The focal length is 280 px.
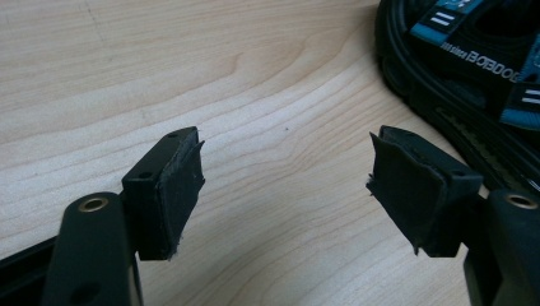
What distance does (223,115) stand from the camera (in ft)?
0.488

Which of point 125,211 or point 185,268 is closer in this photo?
point 125,211

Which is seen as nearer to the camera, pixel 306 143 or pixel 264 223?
pixel 264 223

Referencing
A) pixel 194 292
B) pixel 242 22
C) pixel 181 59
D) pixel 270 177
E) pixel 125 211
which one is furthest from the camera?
pixel 242 22

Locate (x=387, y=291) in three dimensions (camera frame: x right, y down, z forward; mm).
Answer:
(54, 63, 124)

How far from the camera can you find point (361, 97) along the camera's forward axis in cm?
17.7

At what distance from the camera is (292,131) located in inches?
6.03

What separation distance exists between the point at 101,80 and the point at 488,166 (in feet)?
0.714

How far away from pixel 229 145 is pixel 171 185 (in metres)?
0.065

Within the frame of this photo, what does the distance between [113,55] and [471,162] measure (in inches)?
8.56

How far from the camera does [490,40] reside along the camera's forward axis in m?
0.139

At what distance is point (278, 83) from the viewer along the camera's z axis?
0.167 metres

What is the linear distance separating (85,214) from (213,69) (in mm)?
115

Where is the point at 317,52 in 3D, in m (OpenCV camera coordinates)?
(0.033, -0.068, 0.187)

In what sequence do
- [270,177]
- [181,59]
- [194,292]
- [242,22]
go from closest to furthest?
[194,292] < [270,177] < [181,59] < [242,22]

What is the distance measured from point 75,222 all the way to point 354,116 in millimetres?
147

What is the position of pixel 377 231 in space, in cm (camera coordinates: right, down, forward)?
(5.4, 3.9, 13.7)

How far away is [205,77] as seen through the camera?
0.518 ft

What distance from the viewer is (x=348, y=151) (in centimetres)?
15.5

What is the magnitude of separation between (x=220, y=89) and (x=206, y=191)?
2.38 inches

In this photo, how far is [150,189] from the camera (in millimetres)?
71

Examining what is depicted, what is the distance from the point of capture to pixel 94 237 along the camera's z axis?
60 millimetres

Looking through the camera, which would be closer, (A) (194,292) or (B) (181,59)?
(A) (194,292)
